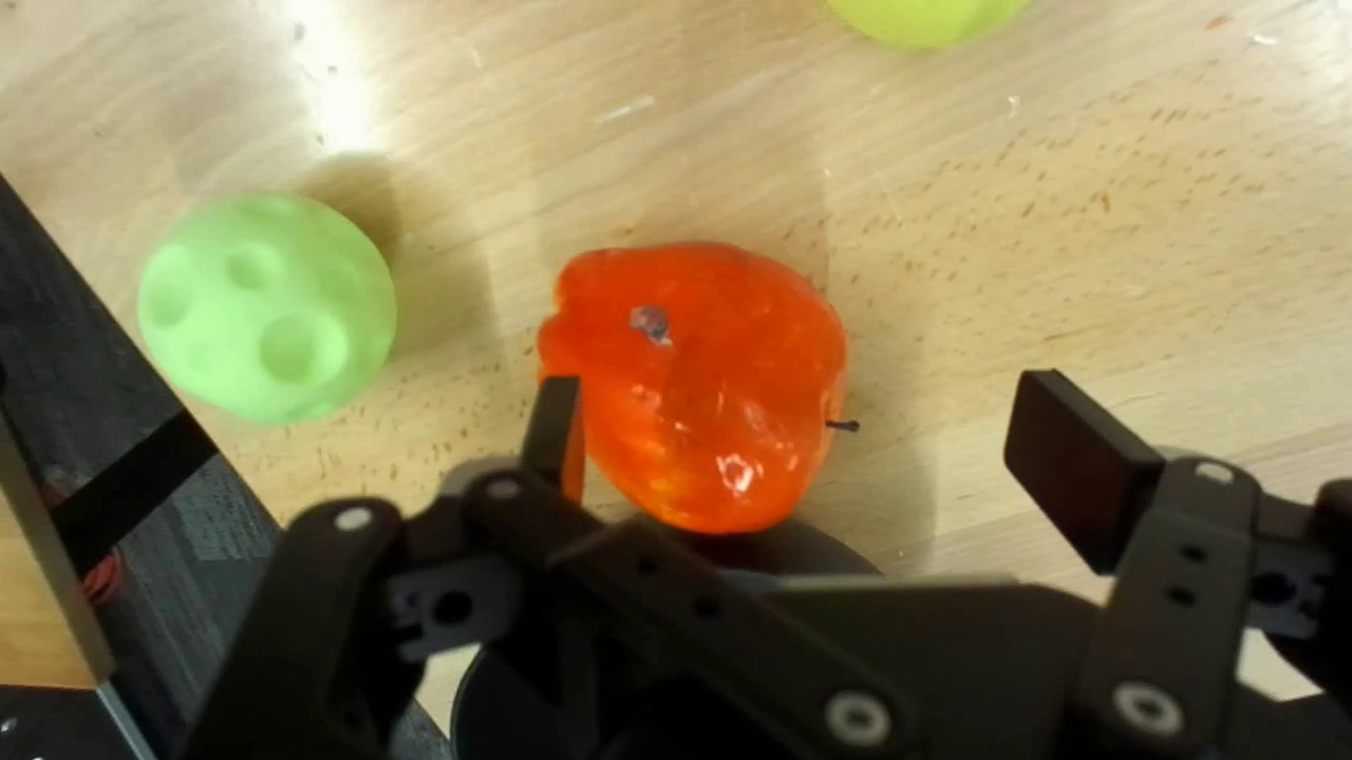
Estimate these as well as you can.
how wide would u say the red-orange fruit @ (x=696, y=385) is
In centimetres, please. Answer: 7.6
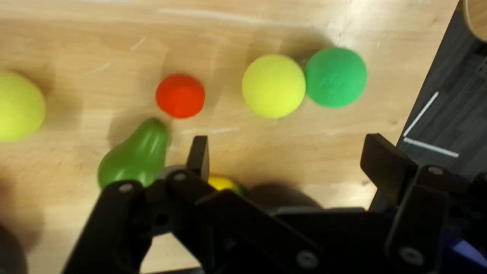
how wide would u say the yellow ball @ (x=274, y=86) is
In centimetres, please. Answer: 6.1
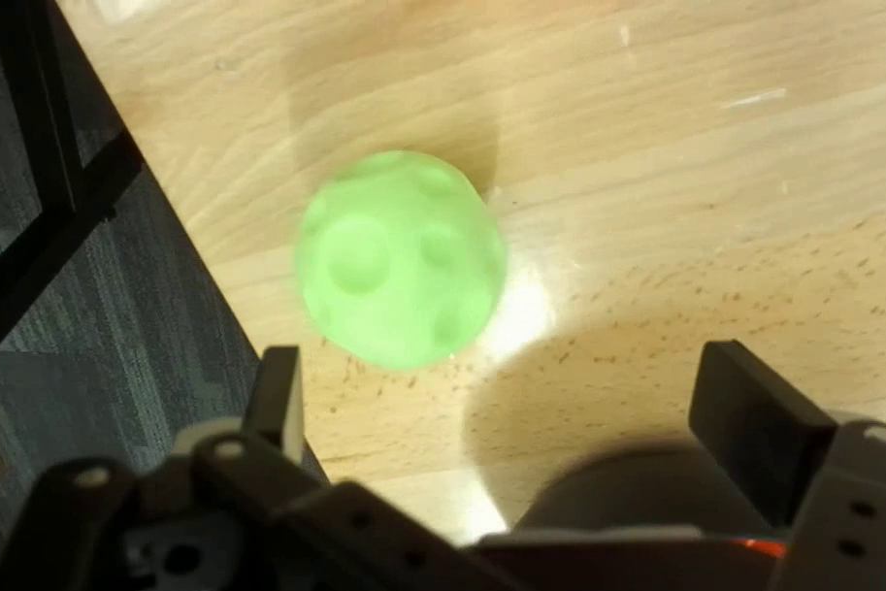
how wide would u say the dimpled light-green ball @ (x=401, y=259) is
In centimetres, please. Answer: 6.1
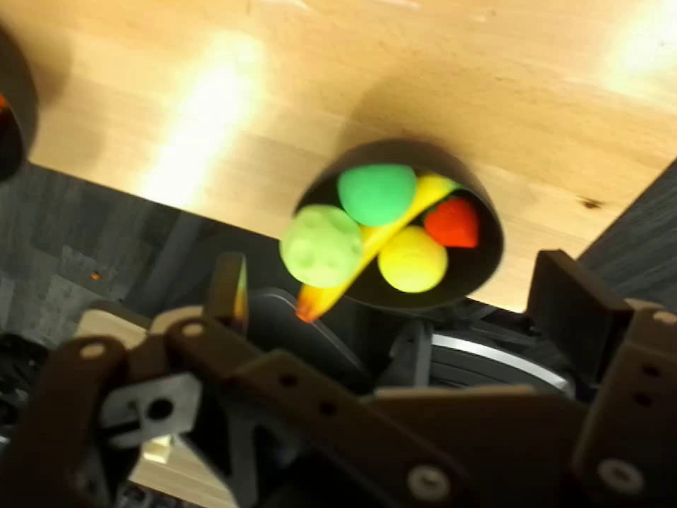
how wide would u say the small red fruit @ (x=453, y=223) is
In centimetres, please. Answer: 4.5
